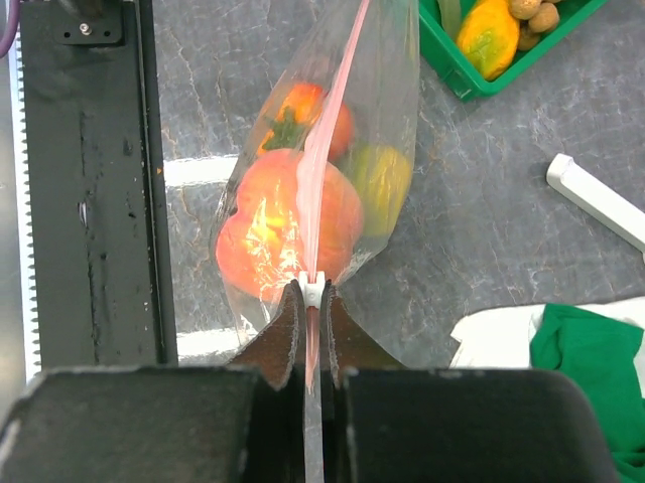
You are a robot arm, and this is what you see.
Depth estimate for point (554, 331), please.
41.9 centimeters
Tell me the distance from the viewpoint to point (563, 166).
43.4 centimeters
Compute the depth of point (224, 92) in camera coordinates.
43.2 centimeters
Between point (554, 331) and point (93, 205), how far is it?
50.7 centimeters
Hey, which is nearer the camera, point (85, 283) or point (623, 131)?
Point (85, 283)
is point (524, 19) further away than 100 centimeters from cam
Yes or no?
No
What depth would a depth sensor at the camera report for point (93, 205)?
40.9 centimeters
What's the distance between point (524, 19) and point (85, 283)?
53.6 centimeters
